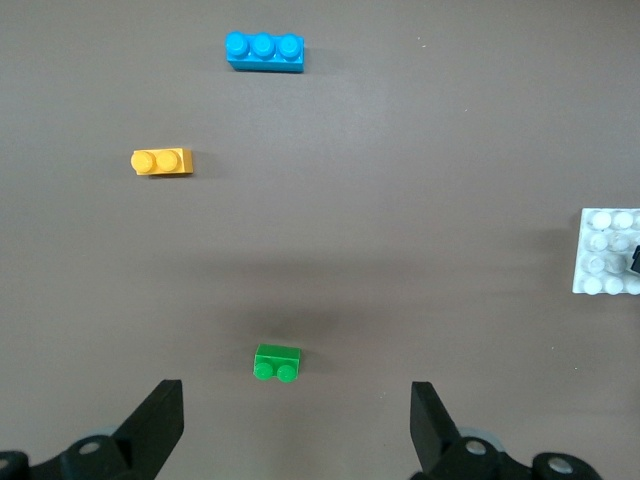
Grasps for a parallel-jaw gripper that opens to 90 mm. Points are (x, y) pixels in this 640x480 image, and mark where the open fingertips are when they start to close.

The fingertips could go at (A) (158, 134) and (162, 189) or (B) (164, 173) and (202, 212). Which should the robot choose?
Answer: A

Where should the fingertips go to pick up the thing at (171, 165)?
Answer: [[163, 142], [167, 181]]

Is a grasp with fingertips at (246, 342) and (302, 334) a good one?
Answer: No

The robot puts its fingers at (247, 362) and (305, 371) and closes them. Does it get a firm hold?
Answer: Yes

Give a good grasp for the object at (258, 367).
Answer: [[251, 365], [305, 356]]

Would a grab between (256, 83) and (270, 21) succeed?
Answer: Yes

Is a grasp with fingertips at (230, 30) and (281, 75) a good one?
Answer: No

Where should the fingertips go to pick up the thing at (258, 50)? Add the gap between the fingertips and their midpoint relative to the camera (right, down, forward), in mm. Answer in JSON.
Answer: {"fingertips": [[264, 27], [268, 78]], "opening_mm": 61, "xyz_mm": [-72, -241, 488]}

